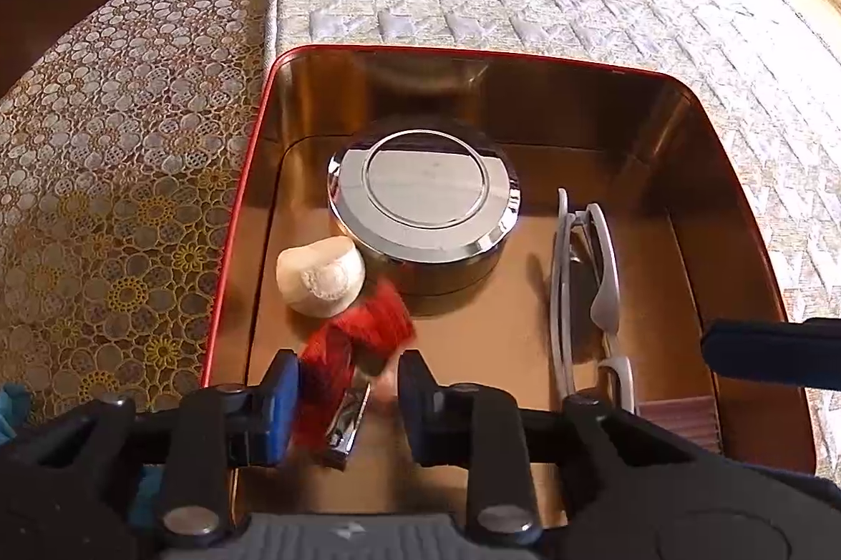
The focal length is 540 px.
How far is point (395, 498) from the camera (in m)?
0.168
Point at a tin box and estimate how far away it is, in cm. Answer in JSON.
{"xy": [240, 217], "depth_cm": 16.4}
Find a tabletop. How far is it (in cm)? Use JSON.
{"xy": [69, 202], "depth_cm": 25.2}
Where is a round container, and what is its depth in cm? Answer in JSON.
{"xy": [426, 195], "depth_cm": 20.1}
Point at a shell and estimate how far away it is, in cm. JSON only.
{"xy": [321, 274], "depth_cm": 18.1}
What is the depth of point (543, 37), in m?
0.313
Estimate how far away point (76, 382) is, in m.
0.197
